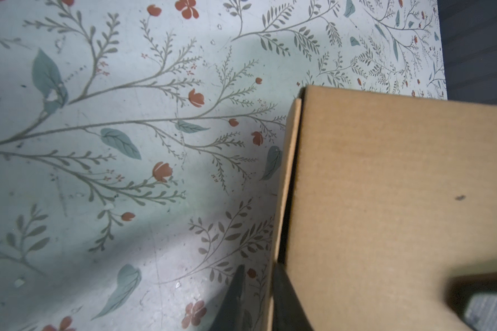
(1) Please give the horizontal and the vertical move that line up the jaws with the brown corrugated cardboard box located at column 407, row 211. No need to be exact. Spell it out.
Solution: seven centimetres right, three centimetres up
(2) how far is the brown corrugated cardboard box in front of gripper along the direction its pointing
No need to be exact. Spell it out.
Solution: one centimetre
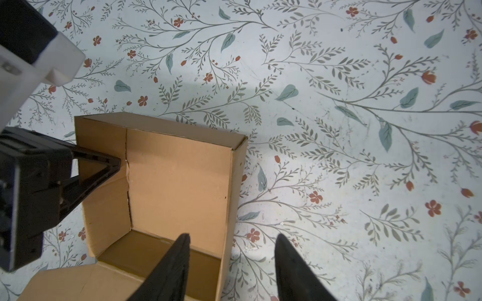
(3) how far is the box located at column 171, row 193 in front of gripper along the direction its pointing
No need to be exact. Spell it out.
Solution: eleven centimetres
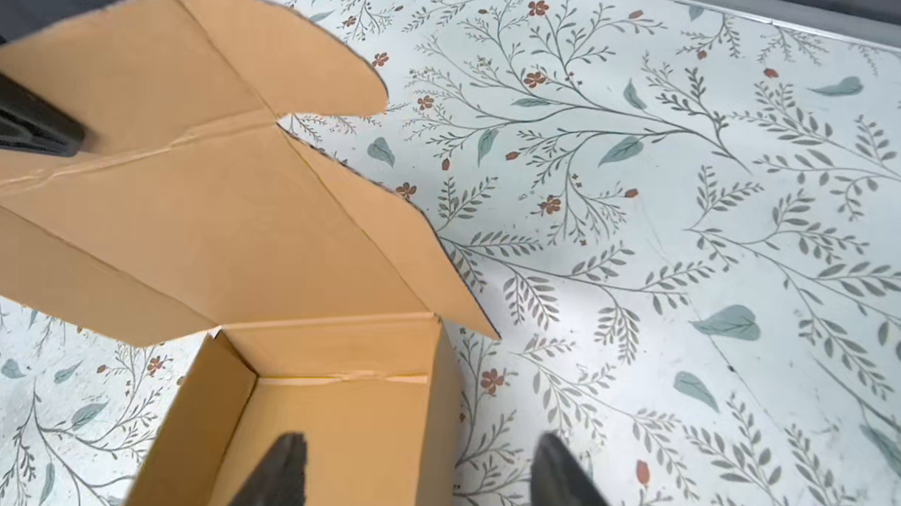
(4) how far is the brown corrugated cardboard box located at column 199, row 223 in front of gripper along the direction its pointing
No need to be exact. Spell it out.
Solution: ten centimetres
